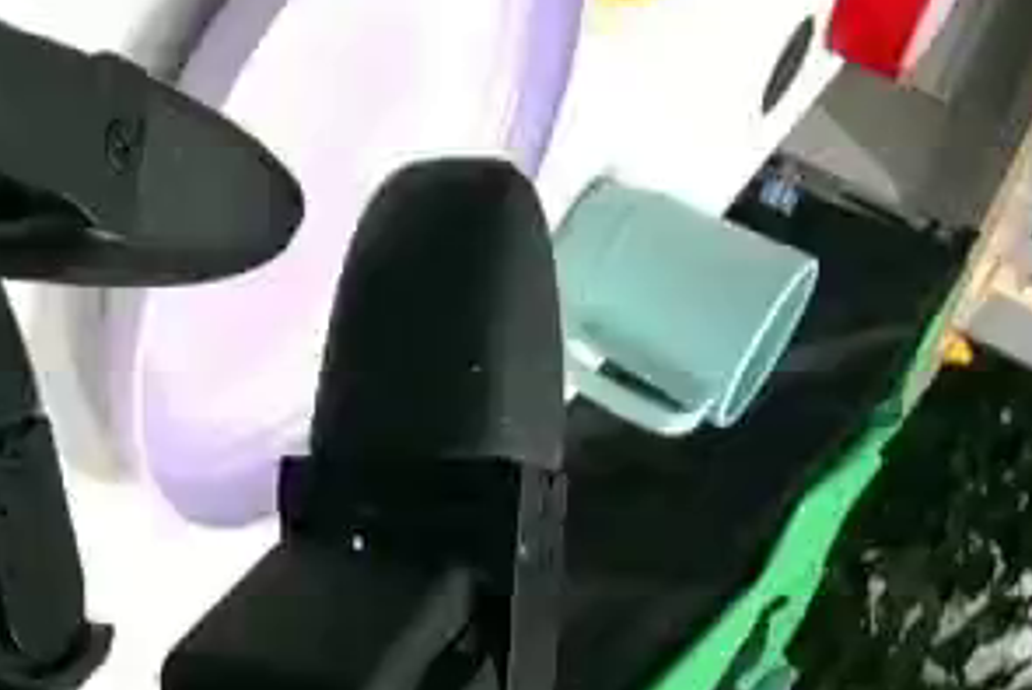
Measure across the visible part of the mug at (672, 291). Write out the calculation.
Physical size ~ 8.8 cm
Opposite edges: (620, 414), (705, 214)
Size in the image = sqrt((705 - 620)**2 + (414 - 214)**2) = 217 px
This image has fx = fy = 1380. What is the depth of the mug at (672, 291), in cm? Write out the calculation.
Distance = focal length * physical size / size in the image = 1380 * 8.8 / 217 = 56.0 cm
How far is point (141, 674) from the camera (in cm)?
44.5
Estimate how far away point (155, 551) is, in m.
0.40
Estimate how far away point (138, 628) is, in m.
0.42
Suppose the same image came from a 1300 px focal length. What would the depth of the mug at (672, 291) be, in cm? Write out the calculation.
Distance = focal length * physical size / size in the image = 1300 * 8.8 / 217 = 52.7 cm
